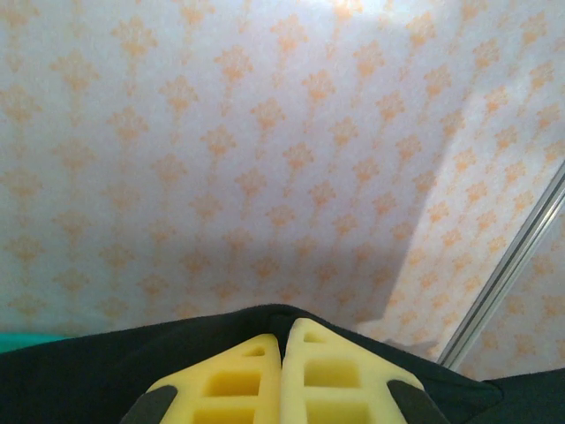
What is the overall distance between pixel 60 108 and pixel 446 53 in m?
0.62

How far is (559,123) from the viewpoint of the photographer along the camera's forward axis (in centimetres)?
71.8

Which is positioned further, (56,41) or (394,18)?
(394,18)

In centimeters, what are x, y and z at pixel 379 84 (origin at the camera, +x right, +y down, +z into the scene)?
(17.2, -21.9, 59.0)

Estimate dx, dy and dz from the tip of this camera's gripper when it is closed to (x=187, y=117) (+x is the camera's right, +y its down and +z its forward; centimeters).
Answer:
(-14.3, -18.5, 45.0)

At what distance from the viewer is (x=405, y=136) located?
2.130 ft

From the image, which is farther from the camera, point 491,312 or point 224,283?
point 491,312

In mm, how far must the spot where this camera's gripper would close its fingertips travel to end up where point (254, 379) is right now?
24

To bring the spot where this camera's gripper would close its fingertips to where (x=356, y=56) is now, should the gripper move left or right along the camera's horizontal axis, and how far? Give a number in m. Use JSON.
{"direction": "right", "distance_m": 0.125}

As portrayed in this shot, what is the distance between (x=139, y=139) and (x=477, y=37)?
1.939 ft

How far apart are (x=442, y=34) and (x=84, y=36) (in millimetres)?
550

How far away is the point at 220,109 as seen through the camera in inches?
21.59

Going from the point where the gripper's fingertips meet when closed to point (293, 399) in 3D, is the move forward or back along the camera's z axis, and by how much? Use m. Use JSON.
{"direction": "back", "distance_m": 0.037}

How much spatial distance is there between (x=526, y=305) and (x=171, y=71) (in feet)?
3.06

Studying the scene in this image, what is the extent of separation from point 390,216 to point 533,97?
1.172 feet

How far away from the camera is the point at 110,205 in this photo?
1.908 feet

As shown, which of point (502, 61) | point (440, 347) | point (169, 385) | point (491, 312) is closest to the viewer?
point (169, 385)

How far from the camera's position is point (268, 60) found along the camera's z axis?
1.738ft

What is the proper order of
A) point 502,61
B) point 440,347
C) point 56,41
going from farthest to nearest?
point 440,347, point 502,61, point 56,41

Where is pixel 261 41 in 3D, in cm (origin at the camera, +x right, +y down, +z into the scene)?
(-2.4, -25.6, 51.5)

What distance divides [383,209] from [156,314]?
516mm

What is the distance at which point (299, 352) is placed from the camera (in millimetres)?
74

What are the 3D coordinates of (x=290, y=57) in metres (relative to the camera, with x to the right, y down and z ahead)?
(0.020, -0.240, 0.536)

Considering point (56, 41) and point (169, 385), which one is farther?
point (56, 41)

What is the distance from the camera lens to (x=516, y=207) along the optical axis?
2.645 feet

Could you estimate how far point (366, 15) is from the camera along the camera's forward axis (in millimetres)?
531

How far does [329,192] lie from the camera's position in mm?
669
